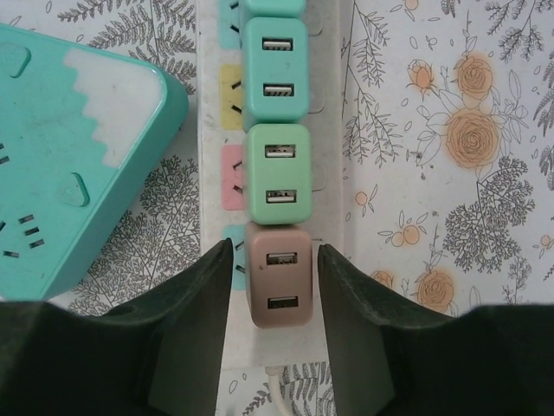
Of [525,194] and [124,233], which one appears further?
[525,194]

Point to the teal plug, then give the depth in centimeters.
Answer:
(274,65), 13.3 centimeters

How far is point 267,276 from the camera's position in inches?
5.35

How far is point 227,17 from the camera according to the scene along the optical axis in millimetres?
175

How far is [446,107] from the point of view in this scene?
0.744 ft

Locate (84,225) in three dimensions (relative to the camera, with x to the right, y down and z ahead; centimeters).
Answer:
(-9.1, 0.9, 15.9)

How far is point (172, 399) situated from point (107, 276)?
0.497ft

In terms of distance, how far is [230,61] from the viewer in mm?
175

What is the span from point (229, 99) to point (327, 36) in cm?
6.3

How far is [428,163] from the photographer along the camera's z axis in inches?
8.89

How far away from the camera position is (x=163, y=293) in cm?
8.8

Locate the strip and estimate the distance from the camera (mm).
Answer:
(333, 130), 183 mm

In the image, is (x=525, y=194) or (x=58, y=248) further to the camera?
(x=525, y=194)

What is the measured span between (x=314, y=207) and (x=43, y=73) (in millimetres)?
143

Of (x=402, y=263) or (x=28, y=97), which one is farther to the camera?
(x=402, y=263)

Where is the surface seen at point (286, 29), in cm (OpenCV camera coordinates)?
(0.3, -7.0, 13.4)

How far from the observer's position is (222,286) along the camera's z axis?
11.7 centimetres

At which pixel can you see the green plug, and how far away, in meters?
[277,173], 0.134 meters

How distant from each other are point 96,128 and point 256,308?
0.109 metres

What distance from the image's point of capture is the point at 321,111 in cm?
18.2
